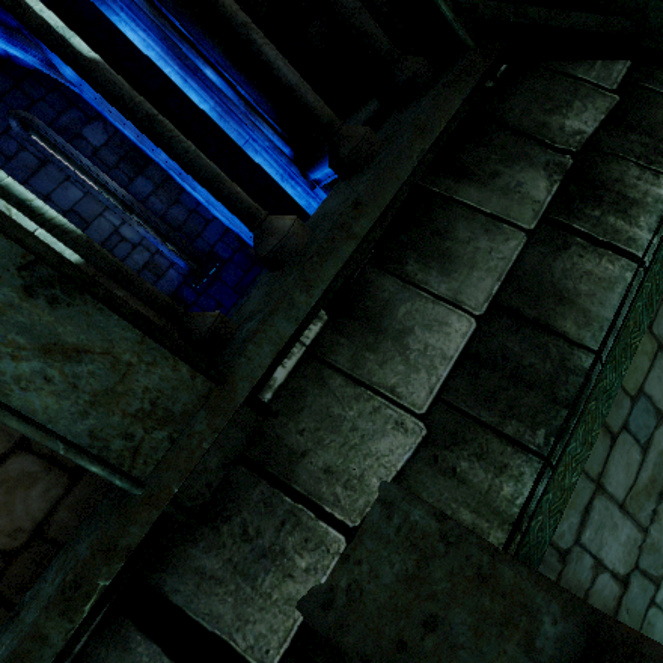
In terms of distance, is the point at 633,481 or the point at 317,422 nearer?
the point at 317,422

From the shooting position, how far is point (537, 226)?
8.85 feet

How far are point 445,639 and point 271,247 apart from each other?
2124 millimetres

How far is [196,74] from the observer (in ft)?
17.4

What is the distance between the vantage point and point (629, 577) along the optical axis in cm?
287

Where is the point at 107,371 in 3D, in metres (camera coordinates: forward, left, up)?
(2.14, 0.95, -0.17)

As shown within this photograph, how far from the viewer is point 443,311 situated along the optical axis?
8.35 ft

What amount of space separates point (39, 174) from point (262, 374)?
715 cm

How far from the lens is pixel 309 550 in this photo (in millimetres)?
2168

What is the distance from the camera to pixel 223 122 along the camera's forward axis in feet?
18.1

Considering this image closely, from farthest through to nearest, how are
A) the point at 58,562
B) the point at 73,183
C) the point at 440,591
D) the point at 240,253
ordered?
1. the point at 240,253
2. the point at 73,183
3. the point at 58,562
4. the point at 440,591

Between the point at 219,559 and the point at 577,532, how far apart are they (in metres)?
1.95

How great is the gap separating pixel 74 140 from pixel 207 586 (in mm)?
7848

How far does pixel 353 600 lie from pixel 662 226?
2559 mm

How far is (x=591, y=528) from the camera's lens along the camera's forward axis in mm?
2684

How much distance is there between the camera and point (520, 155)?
2885mm

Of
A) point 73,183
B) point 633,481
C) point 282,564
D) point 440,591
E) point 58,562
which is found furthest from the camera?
point 73,183

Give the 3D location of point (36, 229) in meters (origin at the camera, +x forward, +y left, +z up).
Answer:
(2.39, 1.38, 0.48)

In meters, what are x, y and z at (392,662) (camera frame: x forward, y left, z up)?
(1.96, -0.26, -1.35)

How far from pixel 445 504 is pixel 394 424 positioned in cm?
43

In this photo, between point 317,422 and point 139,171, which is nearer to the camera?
point 317,422

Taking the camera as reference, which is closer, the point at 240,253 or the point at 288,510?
the point at 288,510

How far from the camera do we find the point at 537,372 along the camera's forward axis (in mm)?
2357
